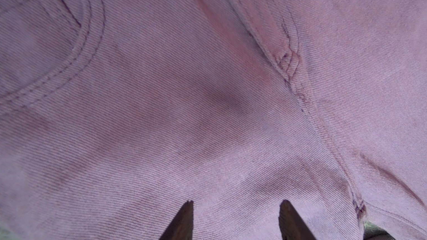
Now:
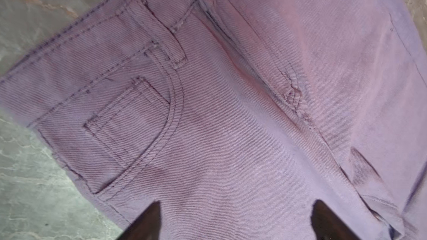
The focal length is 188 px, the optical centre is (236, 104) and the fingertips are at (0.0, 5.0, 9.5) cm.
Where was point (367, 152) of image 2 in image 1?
[407, 155]
